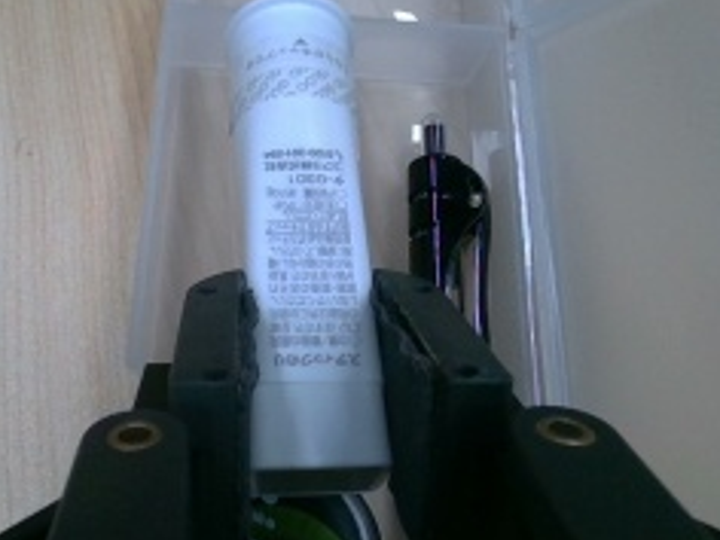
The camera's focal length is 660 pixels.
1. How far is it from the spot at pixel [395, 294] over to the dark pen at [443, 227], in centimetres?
4.5
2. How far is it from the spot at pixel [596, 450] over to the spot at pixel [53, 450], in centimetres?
9.5
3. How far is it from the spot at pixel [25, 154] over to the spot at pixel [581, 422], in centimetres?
11.9
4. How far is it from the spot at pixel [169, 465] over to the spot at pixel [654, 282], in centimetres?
12.1
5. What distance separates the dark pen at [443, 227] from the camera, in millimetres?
136
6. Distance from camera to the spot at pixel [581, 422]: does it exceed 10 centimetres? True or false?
False
